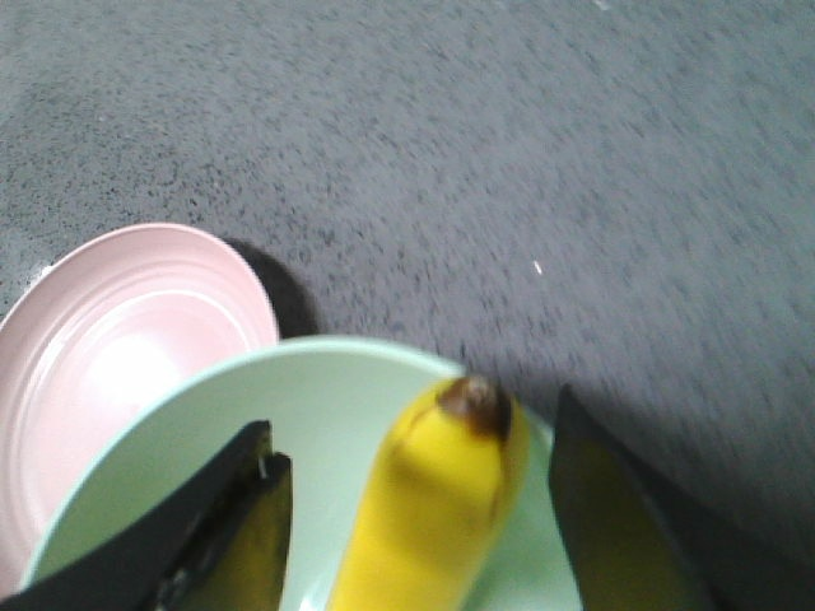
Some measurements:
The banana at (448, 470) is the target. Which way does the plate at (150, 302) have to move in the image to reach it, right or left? right
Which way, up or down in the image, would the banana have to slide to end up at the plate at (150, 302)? up
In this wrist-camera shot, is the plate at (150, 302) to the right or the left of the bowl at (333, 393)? left
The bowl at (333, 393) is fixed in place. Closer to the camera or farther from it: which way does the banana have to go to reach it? farther
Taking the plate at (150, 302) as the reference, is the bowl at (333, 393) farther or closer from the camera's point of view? closer
